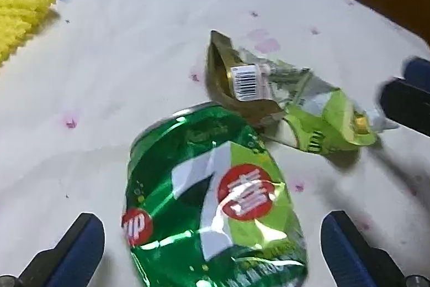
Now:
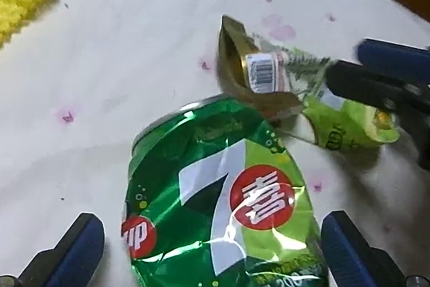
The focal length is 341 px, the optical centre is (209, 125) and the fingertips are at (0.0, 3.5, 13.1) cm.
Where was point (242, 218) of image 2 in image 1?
[228, 210]
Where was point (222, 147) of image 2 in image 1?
[210, 148]
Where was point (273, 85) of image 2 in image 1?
[256, 94]
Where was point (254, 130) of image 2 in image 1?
[238, 133]
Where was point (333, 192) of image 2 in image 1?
[314, 190]
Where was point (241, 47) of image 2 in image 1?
[227, 60]
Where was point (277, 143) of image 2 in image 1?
[259, 145]
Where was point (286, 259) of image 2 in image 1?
[268, 246]
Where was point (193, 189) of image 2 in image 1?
[185, 185]
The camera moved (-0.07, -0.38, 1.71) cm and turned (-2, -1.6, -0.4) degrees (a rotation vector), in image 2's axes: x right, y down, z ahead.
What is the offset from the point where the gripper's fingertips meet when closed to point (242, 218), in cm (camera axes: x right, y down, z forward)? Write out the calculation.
Same point in image 1: (228, 210)
Lens distortion: small
With the camera's turn undone = (228, 210) rotated by (2, 1.6, 0.4) degrees = (237, 198)
Parallax in y = 198 - 218 = -20 px
Pixels from centre = 198 - 125 = 73 px
Depth = (focal length * move down - pixels from centre * move ahead) / parallax = (341 * (-0.38) - 73 * 1.71) / (-20) = (-129.58 - 124.83) / (-20) = -254.41 / (-20) = 12.7 cm
Right of the camera = (x - centre x) * depth / focal length = (242 - 209) * 12.7 / 341 = 1.2 cm
Down from the camera = (y - centre y) * depth / focal length = (218 - 125) * 12.7 / 341 = 3.5 cm
Offset = (right, down, depth) - fingertips = (1.2, 3.5, 12.7) - (0.0, 3.5, 13.1) = (1.2, 0.0, -0.4) cm
Between the fingers? yes
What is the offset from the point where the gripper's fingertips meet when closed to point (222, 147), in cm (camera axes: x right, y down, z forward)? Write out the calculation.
Same point in image 1: (210, 148)
Lens distortion: too large to triangulate
Depth by eye ~ 12.4 cm
Right of the camera = (x - centre x) * depth / focal length = (222 - 209) * 12.4 / 341 = 0.5 cm
Down from the camera = (y - centre y) * depth / focal length = (147 - 125) * 12.4 / 341 = 0.8 cm
Offset = (right, down, depth) - fingertips = (0.5, 0.8, 12.4) - (0.0, 3.5, 13.1) = (0.5, -2.7, -0.7) cm
Between the fingers? no
